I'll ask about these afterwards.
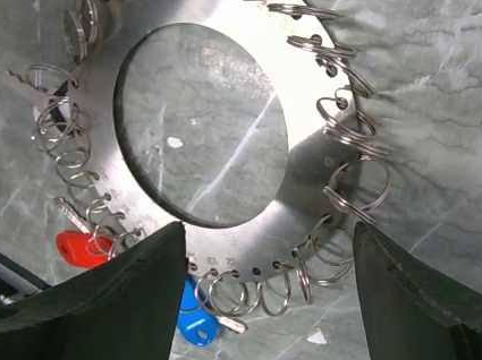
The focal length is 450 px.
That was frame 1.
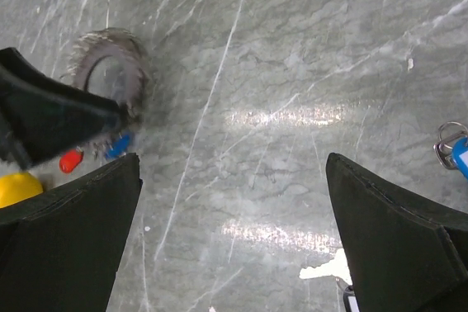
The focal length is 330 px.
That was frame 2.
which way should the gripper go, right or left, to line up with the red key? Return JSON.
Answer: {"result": "left"}
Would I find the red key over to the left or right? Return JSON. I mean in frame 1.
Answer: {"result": "left"}
